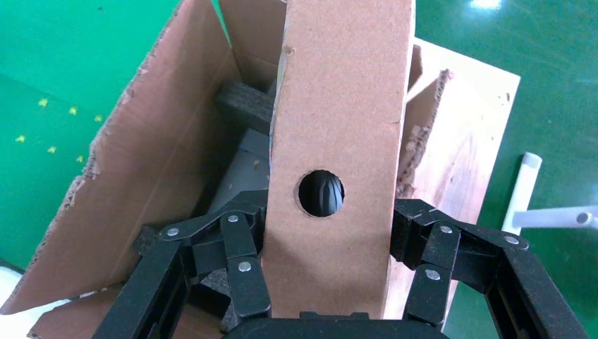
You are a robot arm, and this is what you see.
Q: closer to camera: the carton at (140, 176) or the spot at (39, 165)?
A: The nearer one is the carton at (140, 176).
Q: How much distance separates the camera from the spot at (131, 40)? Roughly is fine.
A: The depth is 54 cm.
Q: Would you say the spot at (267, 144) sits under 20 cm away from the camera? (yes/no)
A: no
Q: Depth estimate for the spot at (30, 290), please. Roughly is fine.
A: 29 cm.
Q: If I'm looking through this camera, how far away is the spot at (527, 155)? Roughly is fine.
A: Maybe 52 cm.
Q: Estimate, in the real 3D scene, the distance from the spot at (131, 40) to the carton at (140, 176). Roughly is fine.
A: Approximately 30 cm.
